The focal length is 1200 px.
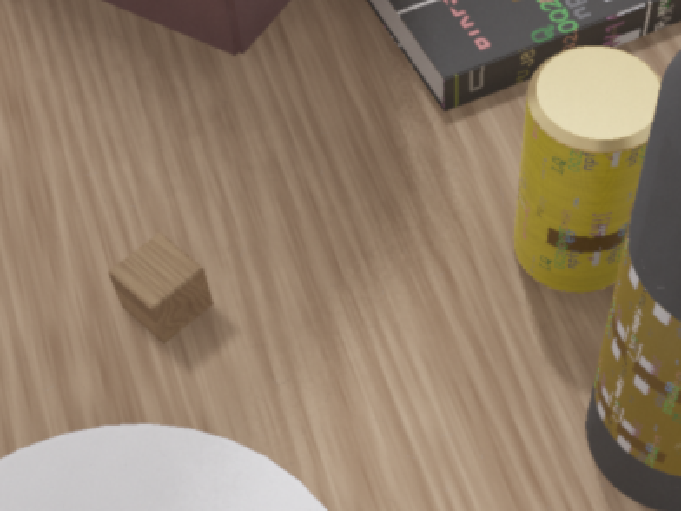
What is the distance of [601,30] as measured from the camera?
0.720 meters

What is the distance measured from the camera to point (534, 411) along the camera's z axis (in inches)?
23.37

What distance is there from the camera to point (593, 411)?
559 mm

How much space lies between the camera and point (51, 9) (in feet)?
2.567

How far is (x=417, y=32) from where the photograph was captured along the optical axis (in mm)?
715

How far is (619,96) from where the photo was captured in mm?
549

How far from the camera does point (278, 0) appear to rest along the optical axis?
763 mm
